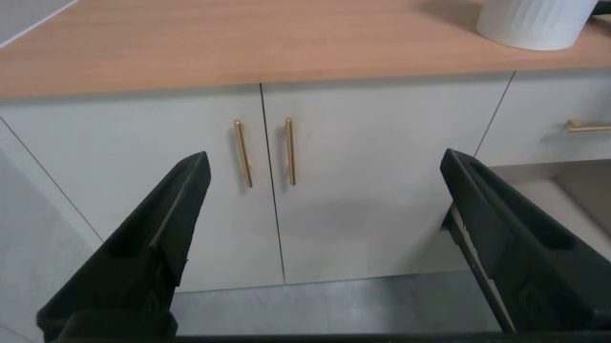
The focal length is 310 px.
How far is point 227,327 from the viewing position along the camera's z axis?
91.8 cm

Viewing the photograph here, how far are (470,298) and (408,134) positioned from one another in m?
0.73

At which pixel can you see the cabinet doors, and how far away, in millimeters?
(383, 181), 641 millimeters

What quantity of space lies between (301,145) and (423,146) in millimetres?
231

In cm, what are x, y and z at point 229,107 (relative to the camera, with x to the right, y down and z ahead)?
(-11.2, -10.3, 47.5)

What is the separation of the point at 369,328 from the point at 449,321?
24.8 cm

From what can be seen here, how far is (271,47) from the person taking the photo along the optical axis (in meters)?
0.47

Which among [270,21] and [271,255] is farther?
[271,255]

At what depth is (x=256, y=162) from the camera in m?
0.56

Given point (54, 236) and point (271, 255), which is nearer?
point (54, 236)

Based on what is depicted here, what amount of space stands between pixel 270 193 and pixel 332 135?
18.2cm

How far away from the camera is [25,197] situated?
543 mm

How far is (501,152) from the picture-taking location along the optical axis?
62.1cm

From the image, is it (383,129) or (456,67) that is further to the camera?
(383,129)

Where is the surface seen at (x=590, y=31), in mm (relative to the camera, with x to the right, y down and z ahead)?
(519, -257, 557)

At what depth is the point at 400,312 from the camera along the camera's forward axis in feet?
3.14

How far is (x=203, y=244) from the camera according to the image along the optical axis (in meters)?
0.73

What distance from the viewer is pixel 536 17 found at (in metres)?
0.46
